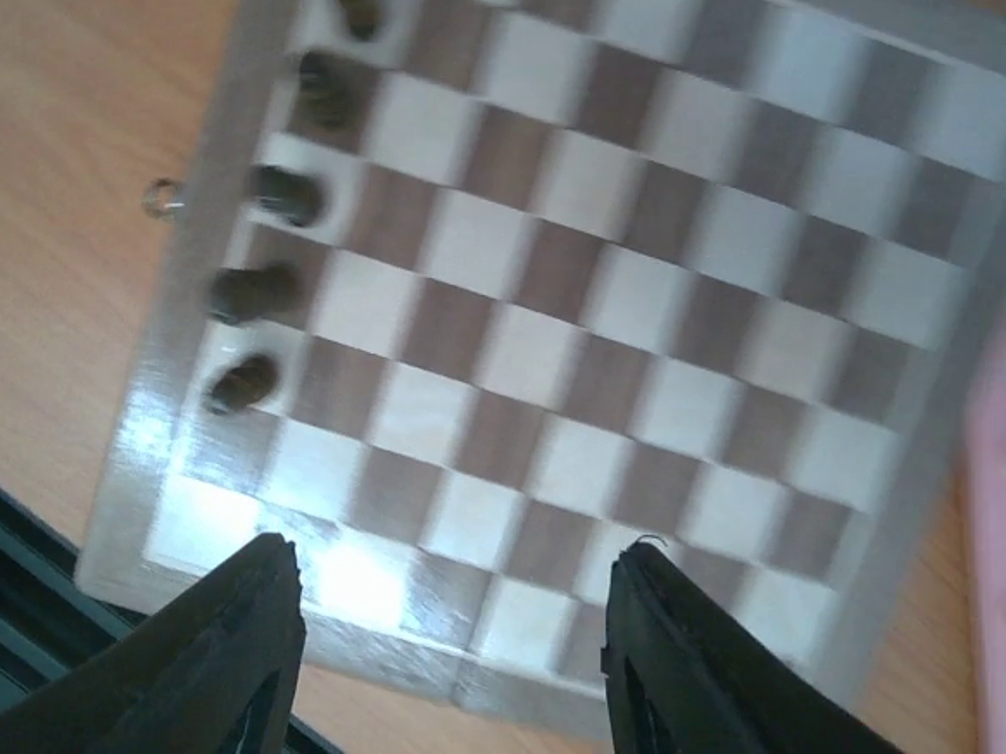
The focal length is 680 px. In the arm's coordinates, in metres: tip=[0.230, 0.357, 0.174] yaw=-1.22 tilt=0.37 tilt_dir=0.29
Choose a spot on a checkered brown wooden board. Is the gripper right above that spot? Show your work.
Checkered brown wooden board: at (639, 254)
Going straight down, the gripper lands at: (455, 402)
Error right in the picture: about 0.062 m
Error up in the picture: about 0.051 m
Picture right, in the arm's axes = (cos(yaw), sin(yaw)) = (cos(-1.22), sin(-1.22)) = (0.344, -0.939)
Picture up, in the arm's axes = (-sin(yaw), cos(yaw)) = (0.939, 0.344)
Move = error right * picture right + error up * picture up = 0.062 * (0.344, -0.939) + 0.051 * (0.939, 0.344) = (0.069, -0.041) m
Goal = tip + move = (0.230, 0.357) + (0.069, -0.041) = (0.299, 0.316) m
Length of the move = sqrt(0.069^2 + (-0.041)^2) = 0.080 m
Lined up (within 0.02 m)? 0.080 >= 0.02, so no
